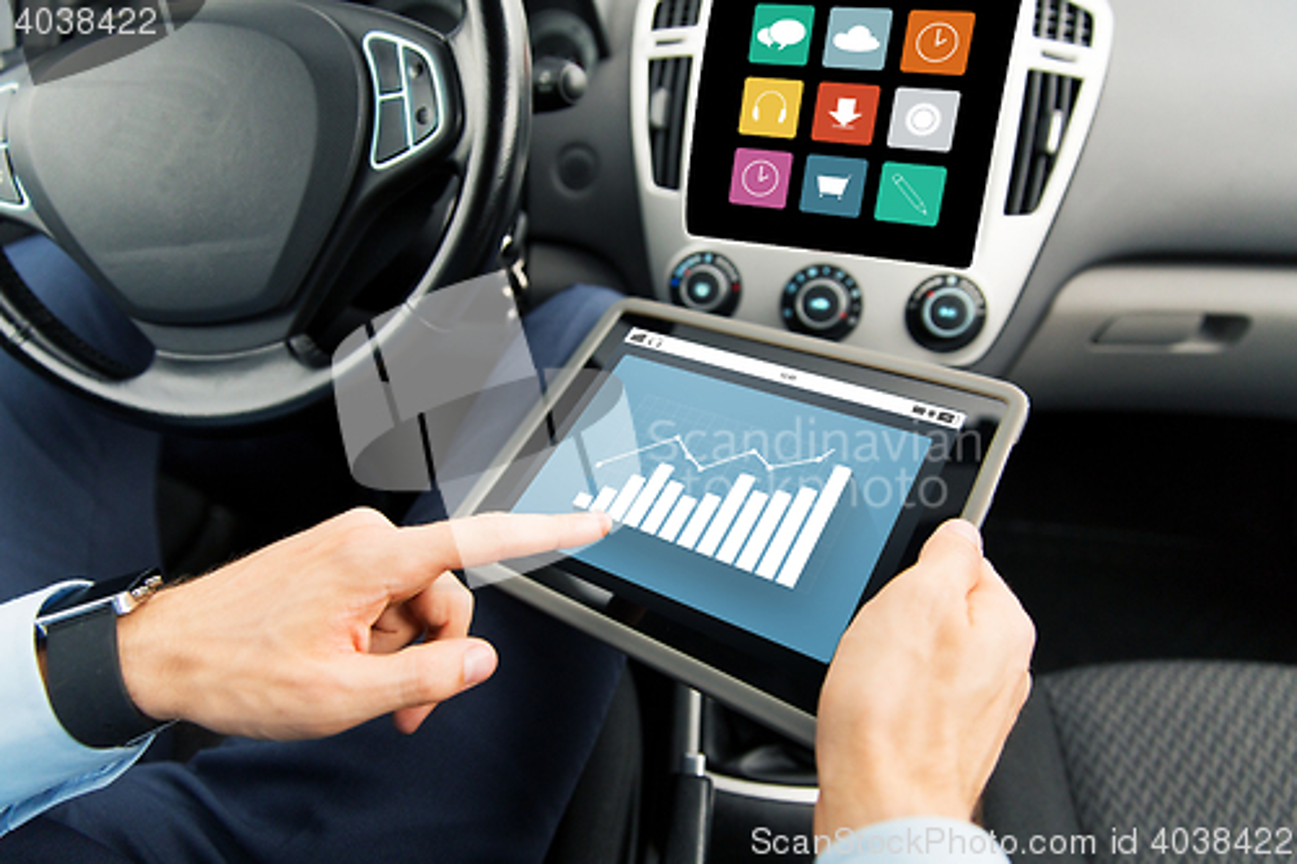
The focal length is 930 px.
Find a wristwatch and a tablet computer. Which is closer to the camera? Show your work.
Wristwatch: pixel (94, 660), depth: about 33.6 cm
Tablet computer: pixel (743, 494), depth: about 38.2 cm
Comparison: 33.6 < 38.2
Answer: wristwatch
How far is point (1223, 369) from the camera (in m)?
0.503
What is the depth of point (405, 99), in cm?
42.1
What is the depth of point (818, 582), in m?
0.354
